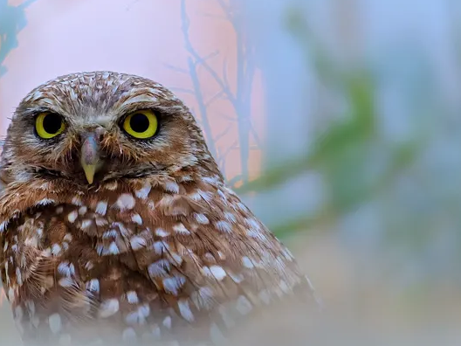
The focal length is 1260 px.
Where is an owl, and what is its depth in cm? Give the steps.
Position in the image: (125, 223)
Edges: (9, 130), (248, 319)
Size in pixels = √((248 - 9)² + (319 - 130)²) = 305 px
True size ≈ 13.0 cm
Depth = focal length · true size / size in pixels = 1260 · 13.0 / 305 = 53.7 cm
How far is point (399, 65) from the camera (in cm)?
49.8
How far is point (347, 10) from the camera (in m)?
0.54
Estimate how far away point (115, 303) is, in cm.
49.1
